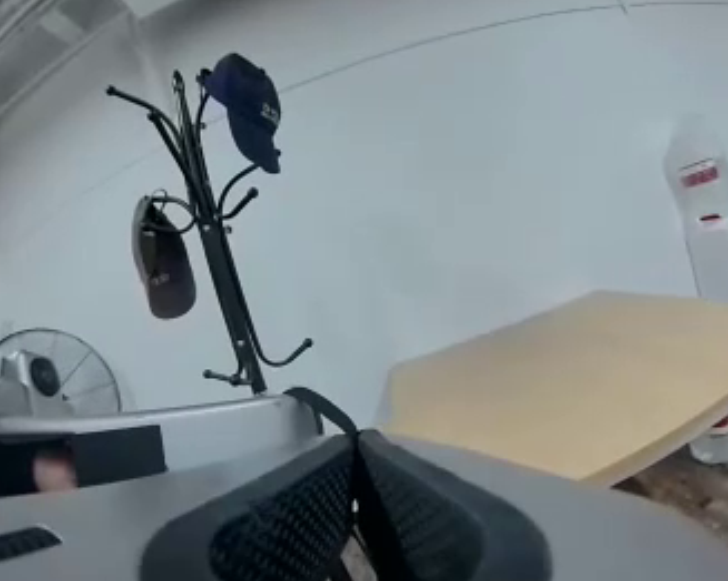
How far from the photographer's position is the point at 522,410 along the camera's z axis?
743 mm

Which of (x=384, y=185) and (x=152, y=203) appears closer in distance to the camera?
(x=152, y=203)

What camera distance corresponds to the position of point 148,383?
65.78 inches

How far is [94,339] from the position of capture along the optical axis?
66.49 inches

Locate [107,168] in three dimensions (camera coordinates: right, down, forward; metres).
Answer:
(-1.512, -0.712, 1.617)

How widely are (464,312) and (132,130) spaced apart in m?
2.076

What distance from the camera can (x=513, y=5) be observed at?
140.9 cm

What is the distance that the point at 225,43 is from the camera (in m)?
1.525

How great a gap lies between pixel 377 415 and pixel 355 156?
1.235 metres

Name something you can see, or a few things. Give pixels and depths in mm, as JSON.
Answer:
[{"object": "rack", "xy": [219, 261], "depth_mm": 678}]

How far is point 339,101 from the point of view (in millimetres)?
1506

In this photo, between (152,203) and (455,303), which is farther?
(455,303)

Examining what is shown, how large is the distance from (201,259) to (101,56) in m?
1.645

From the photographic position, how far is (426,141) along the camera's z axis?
1.483 meters

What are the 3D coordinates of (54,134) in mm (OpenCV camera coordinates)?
(-2088, -1032, 1637)

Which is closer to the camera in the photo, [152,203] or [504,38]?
[152,203]

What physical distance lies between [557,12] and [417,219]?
4.860 ft

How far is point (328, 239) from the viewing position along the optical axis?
1538mm
